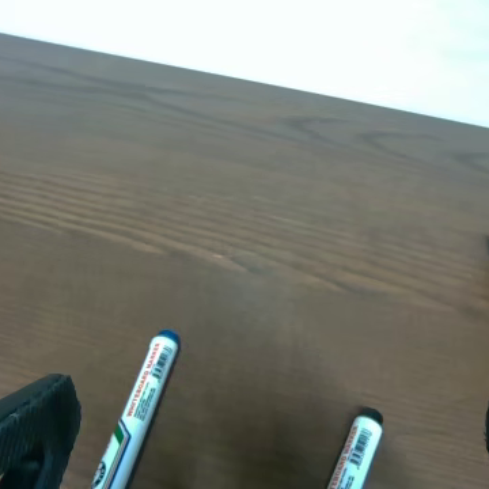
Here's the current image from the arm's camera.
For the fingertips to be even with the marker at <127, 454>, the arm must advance 73 millimetres.
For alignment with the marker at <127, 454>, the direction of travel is left.
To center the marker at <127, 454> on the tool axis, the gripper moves 72 millimetres left and 109 millimetres down.
